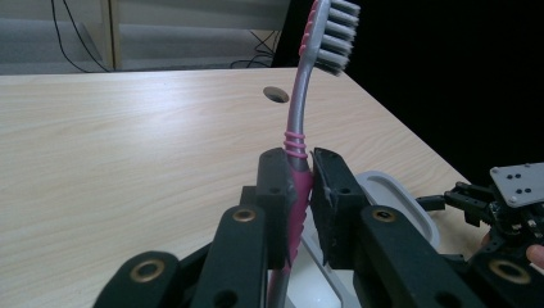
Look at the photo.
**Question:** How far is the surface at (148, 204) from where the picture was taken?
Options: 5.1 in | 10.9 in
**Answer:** 10.9 in

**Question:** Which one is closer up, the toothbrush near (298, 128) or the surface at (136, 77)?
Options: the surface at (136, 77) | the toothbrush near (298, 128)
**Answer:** the toothbrush near (298, 128)

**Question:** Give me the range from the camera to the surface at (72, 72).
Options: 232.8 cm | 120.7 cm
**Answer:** 120.7 cm

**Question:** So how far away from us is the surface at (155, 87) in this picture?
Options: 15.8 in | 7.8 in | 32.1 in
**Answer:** 15.8 in

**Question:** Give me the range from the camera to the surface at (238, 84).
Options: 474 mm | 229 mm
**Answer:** 474 mm

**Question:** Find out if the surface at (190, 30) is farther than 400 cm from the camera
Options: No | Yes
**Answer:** No

